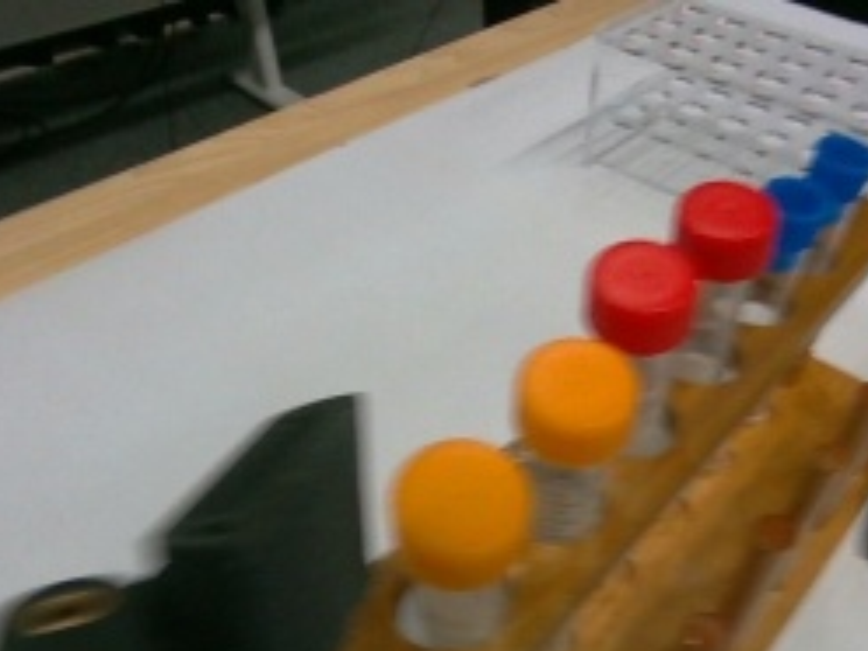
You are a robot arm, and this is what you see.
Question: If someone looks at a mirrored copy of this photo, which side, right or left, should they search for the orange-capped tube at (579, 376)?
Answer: left

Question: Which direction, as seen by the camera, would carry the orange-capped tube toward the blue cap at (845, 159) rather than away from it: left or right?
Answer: right

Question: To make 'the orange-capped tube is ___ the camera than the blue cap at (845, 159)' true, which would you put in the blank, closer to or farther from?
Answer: closer to

